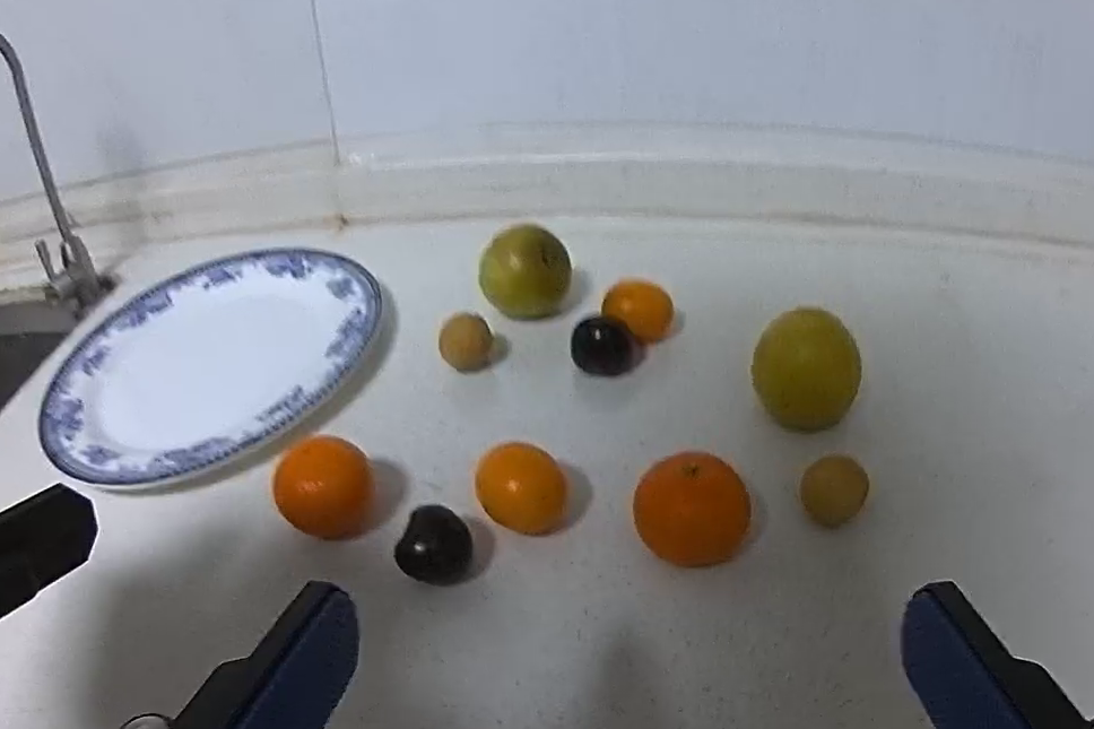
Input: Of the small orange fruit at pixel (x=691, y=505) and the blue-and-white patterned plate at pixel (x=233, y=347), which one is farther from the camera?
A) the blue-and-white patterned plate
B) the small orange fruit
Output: A
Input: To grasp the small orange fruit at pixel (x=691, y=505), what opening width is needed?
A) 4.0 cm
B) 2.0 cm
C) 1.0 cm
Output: A
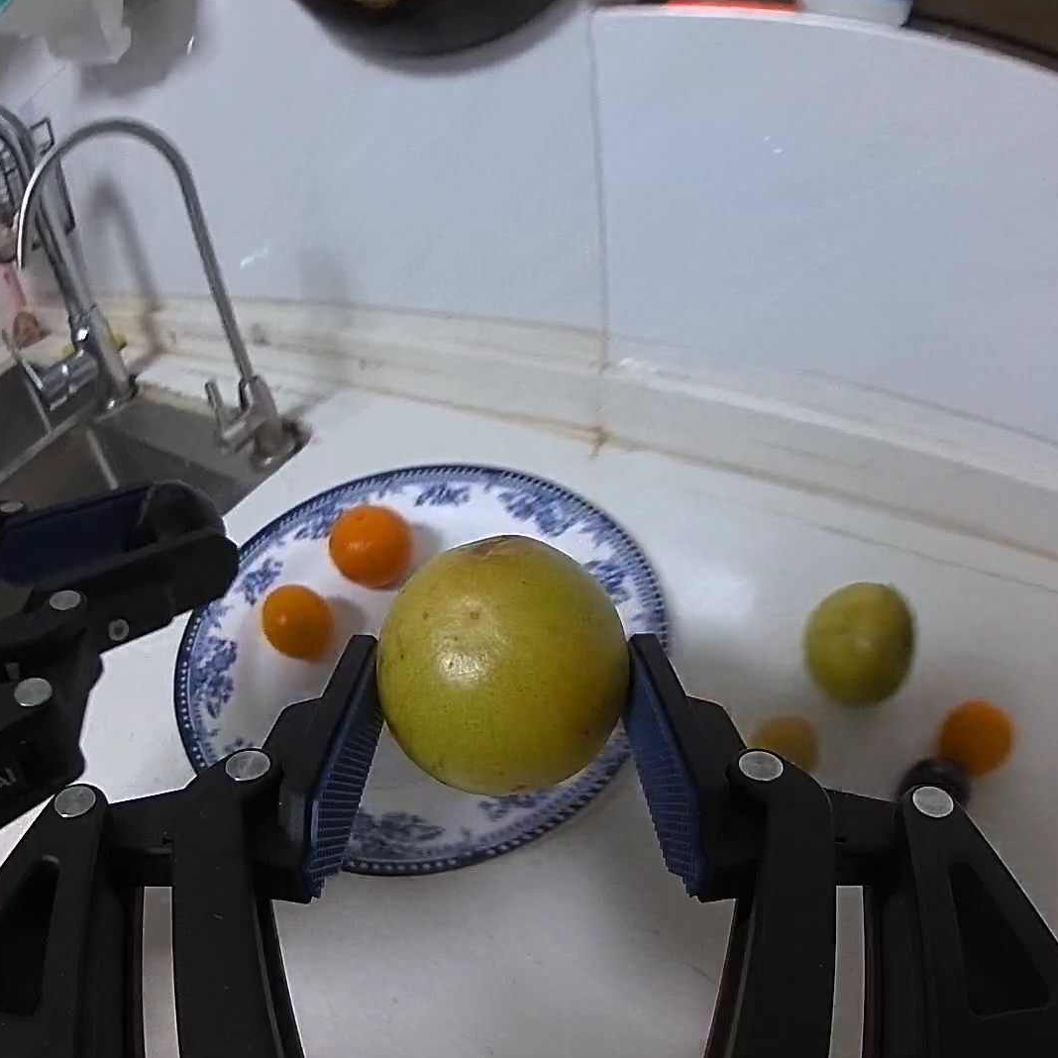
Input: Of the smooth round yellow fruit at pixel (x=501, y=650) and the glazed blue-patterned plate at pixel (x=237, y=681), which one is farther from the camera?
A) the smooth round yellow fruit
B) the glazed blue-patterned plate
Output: B
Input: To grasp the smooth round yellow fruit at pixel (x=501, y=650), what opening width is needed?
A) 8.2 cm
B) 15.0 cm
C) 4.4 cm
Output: C
